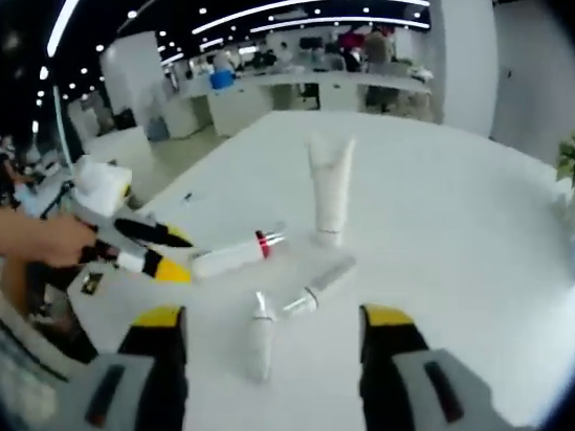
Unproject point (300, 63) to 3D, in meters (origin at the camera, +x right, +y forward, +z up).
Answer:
(0.343, 4.134, 3.481)

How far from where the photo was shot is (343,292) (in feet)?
0.934

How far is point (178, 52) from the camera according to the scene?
153.02 inches

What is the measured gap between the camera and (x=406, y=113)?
2.837m

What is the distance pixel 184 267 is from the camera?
0.347m

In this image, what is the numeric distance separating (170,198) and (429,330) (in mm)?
625

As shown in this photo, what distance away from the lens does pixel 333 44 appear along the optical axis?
3.851 meters

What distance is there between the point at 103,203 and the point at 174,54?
6.023 m

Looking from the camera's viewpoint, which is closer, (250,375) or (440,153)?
(250,375)

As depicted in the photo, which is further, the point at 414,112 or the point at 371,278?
the point at 414,112

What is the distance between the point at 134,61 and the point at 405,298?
4.809 meters

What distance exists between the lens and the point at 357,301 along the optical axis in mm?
270

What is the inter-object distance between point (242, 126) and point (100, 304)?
275.1 centimetres

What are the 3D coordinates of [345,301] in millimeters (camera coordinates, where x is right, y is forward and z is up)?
(79, 274, -117)

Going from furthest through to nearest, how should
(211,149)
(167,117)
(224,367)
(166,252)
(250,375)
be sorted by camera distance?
(167,117)
(211,149)
(166,252)
(224,367)
(250,375)

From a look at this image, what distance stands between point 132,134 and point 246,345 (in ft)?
6.496

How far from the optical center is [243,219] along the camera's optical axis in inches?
16.86

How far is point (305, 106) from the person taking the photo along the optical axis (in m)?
3.158

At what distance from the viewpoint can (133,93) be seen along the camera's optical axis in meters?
2.831

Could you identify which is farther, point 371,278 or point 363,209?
point 363,209

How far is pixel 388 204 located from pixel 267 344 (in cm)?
33.9

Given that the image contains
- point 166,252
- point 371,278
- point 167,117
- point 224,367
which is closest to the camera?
point 224,367

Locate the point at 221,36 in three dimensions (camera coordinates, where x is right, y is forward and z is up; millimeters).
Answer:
(-1602, 4004, 4602)
